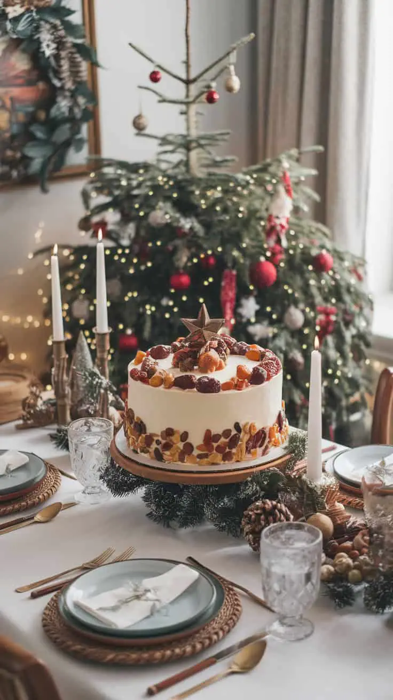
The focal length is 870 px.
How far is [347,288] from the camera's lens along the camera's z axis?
125 inches

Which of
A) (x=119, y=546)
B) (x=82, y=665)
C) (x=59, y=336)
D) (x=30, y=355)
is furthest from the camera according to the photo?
(x=30, y=355)

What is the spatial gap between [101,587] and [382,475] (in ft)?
1.79

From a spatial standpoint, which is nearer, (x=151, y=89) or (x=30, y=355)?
(x=151, y=89)

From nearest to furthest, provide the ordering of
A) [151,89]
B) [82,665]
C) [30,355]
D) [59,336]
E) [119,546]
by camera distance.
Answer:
1. [82,665]
2. [119,546]
3. [59,336]
4. [151,89]
5. [30,355]

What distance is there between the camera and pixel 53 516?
166 centimetres

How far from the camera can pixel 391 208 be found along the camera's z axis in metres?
3.75

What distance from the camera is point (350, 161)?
350cm

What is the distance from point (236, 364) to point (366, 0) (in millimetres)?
2186

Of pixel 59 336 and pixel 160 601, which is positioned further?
pixel 59 336

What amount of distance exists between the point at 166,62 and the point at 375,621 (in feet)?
9.42

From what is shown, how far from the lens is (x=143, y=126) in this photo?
3053 millimetres

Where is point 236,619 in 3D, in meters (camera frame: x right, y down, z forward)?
(0.06, 0.40, 1.29)

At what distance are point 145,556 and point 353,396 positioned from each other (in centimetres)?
187

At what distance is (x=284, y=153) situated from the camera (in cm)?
313

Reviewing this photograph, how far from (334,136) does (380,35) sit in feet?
1.45

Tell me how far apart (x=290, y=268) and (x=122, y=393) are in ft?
3.39

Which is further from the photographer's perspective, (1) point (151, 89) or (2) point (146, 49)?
(2) point (146, 49)

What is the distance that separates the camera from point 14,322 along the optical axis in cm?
340

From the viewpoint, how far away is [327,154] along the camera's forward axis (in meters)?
3.56

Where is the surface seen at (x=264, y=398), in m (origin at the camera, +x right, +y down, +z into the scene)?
(0.13, 0.09, 1.62)

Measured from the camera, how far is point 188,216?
301 cm

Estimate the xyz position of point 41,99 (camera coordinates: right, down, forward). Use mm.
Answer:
(-569, -920, 3193)
